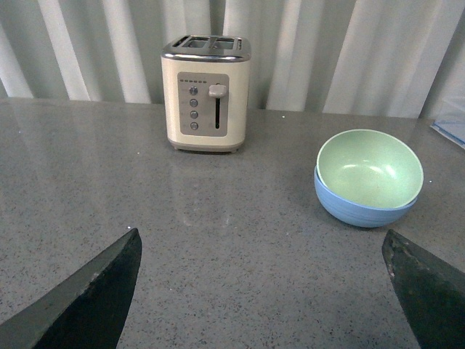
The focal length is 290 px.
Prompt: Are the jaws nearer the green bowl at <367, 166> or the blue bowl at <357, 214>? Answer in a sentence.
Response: Go with the blue bowl.

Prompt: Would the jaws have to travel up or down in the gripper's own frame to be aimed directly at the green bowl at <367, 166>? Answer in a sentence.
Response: You'd move down.

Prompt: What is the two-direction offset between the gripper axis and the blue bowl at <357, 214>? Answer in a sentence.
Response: Move 0.144 m right and 0.144 m down.

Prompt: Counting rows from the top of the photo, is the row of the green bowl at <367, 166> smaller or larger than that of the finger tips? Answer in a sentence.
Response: The row number is smaller for the green bowl at <367, 166>.

